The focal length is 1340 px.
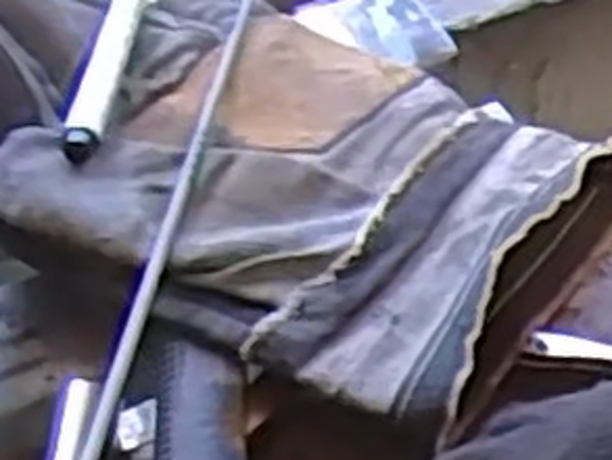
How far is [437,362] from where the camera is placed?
1.242 ft

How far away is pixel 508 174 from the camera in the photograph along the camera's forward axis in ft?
1.451

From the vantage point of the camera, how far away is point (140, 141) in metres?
0.447

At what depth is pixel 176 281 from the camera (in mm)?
410

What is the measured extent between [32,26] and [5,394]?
5.04 inches

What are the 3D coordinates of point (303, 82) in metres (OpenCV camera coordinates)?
(0.000, -0.051, 0.473)

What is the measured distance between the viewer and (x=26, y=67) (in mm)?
463

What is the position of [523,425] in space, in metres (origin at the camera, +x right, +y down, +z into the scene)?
(0.055, 0.050, 0.340)

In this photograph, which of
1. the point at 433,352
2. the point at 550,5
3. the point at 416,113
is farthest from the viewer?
the point at 550,5

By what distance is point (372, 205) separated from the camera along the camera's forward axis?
1.395 ft

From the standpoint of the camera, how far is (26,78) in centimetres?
45.9

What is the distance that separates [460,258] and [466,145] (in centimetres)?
5.7

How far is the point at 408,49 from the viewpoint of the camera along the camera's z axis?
0.517m

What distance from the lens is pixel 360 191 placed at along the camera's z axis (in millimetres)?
431

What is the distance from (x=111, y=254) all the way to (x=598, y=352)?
0.150 m

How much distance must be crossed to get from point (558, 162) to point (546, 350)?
0.076 meters

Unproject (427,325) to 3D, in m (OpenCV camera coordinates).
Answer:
(0.035, 0.028, 0.393)

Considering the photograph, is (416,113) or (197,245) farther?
(416,113)

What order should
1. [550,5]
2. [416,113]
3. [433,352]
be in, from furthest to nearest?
[550,5]
[416,113]
[433,352]

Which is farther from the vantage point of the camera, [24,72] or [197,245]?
[24,72]

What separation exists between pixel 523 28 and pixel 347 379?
0.945m
